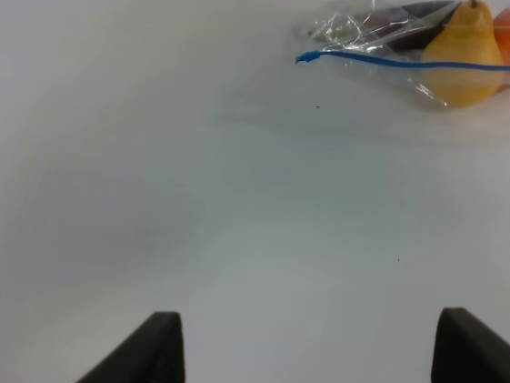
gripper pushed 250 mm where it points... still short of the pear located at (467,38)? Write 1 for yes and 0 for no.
1
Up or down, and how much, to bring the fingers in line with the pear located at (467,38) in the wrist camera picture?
30 mm up in the tool frame.
